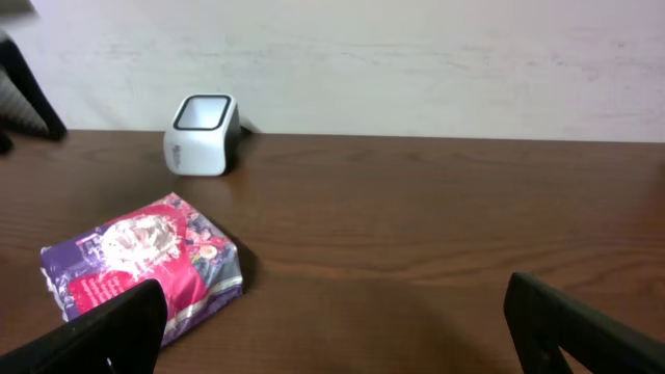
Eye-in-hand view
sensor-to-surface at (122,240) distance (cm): 27.3
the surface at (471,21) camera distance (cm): 49.8
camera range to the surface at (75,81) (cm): 59.8
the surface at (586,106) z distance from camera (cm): 54.9
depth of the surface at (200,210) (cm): 41.7
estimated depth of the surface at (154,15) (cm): 53.1
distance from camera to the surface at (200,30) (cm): 53.7
